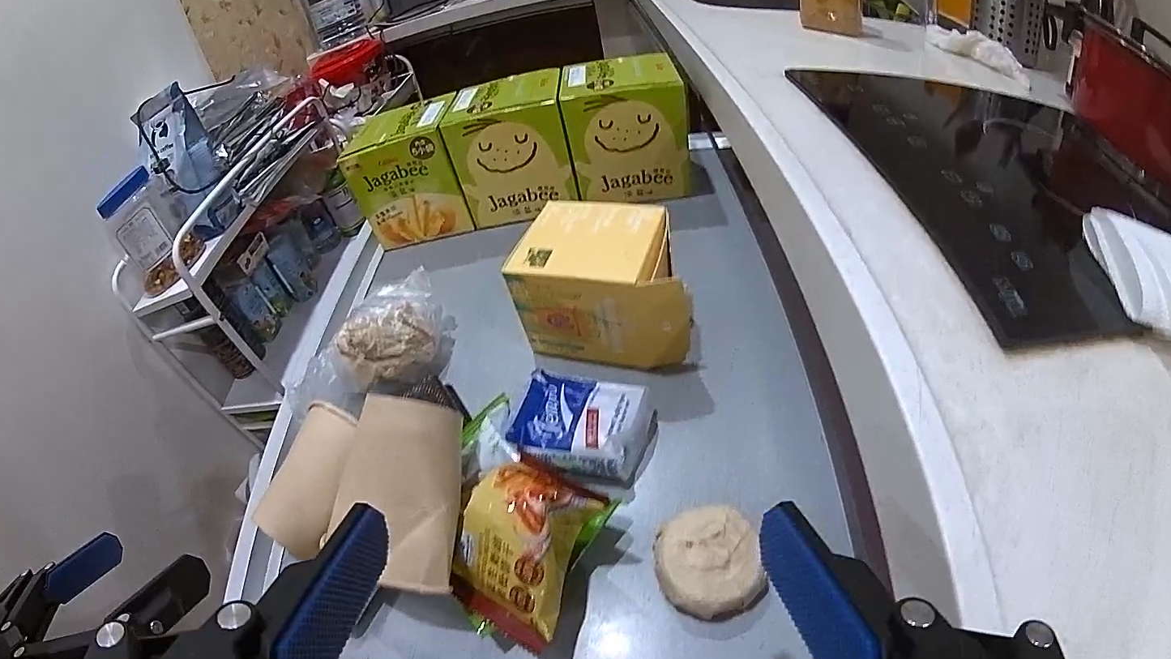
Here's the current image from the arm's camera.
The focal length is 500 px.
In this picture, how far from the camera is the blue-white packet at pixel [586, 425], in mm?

263

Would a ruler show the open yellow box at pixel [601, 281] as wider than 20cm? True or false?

false

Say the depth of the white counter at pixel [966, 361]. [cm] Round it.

14

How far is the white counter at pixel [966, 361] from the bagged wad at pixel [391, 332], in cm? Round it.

32

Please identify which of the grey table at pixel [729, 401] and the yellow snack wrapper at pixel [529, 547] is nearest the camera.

yellow snack wrapper

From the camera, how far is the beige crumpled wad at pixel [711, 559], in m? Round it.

0.21

